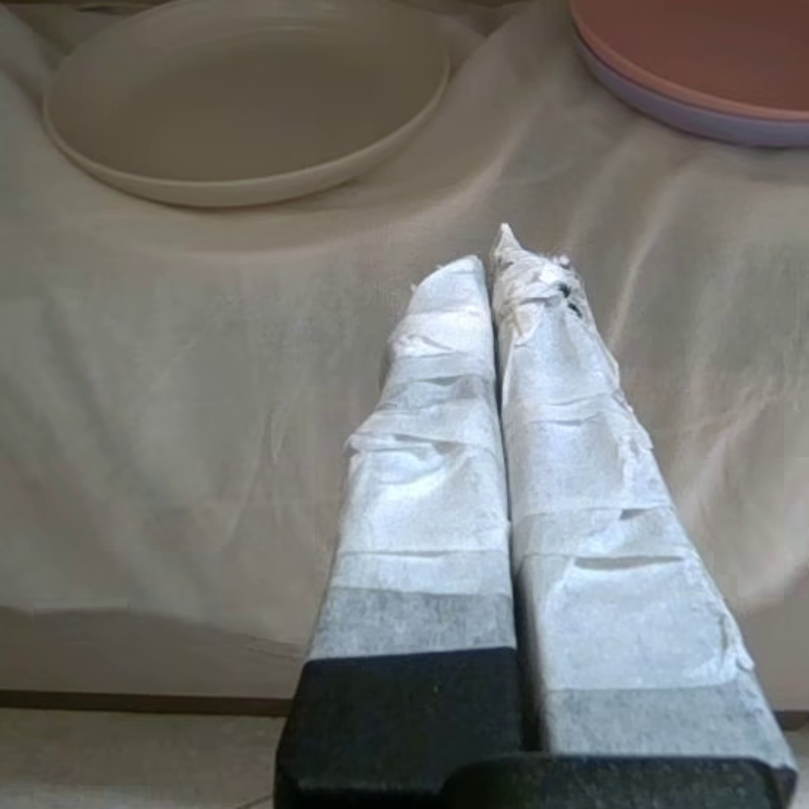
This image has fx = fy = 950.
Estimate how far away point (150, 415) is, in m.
0.429
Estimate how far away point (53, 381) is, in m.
0.421
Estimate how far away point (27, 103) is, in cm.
46.6
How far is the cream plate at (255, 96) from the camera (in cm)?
46.8
